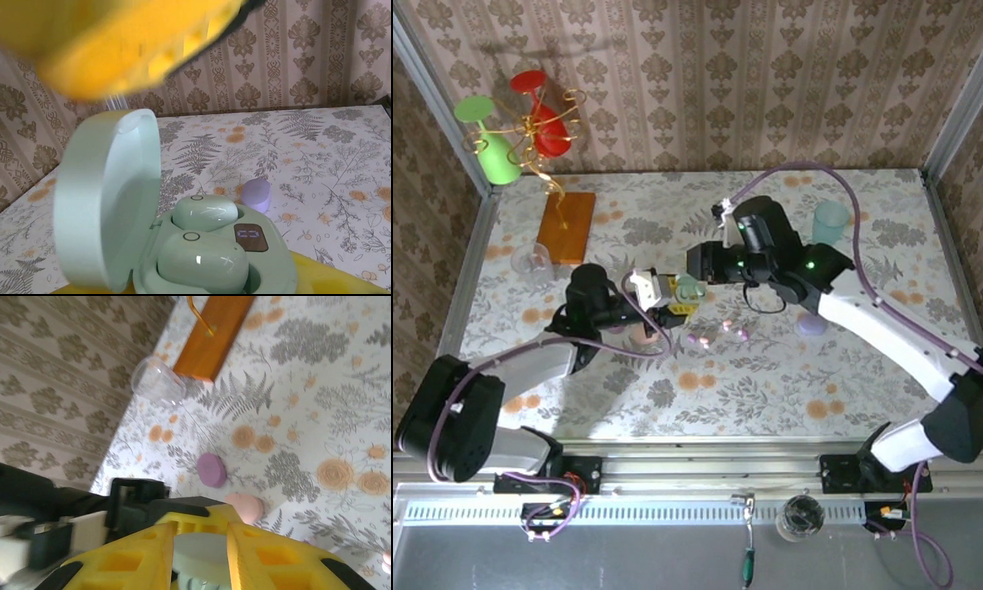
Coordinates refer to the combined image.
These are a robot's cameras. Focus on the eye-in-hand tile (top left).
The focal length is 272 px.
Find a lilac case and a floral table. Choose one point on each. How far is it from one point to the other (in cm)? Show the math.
Lilac case: pixel (255, 194), depth ≈ 38.1 cm
Floral table: pixel (335, 160), depth ≈ 45.4 cm
Offset in the image plane ≈ 15.4 cm
Depth offset = 45.4 - 38.1 = 7.3 cm
Distance = sqrt(offset in the image plane^2 + depth offset^2) = sqrt(15.4^2 + 7.3^2) = 17.0 cm
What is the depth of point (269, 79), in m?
0.679
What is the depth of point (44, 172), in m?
0.608
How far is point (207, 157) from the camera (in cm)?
53.6
